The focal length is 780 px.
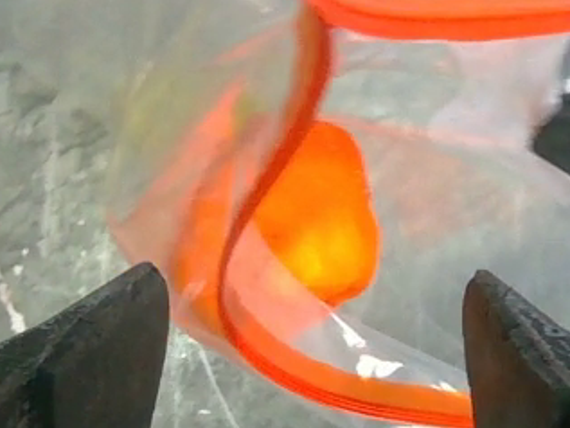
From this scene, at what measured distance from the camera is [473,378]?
128mm

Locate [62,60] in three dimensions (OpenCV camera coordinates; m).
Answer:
(-0.107, -0.074, 0.381)

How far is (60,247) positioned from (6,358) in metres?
0.289

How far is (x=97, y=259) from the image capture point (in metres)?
0.388

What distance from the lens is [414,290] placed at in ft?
1.610

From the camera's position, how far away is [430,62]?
1.644 ft

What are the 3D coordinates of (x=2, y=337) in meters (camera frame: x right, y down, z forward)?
(-0.127, 0.056, 0.365)

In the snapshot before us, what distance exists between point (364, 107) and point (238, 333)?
11.97 inches

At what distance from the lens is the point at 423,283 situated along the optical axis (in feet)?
1.622

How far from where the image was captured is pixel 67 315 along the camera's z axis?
11.6 cm

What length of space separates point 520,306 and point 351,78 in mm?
366

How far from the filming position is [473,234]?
0.518m

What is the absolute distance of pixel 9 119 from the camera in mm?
368

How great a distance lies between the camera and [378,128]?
1.571 ft

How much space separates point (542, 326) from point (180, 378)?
322 millimetres

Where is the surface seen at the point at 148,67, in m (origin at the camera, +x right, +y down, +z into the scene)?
(-0.069, -0.075, 0.402)

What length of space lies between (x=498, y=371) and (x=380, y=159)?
376 millimetres
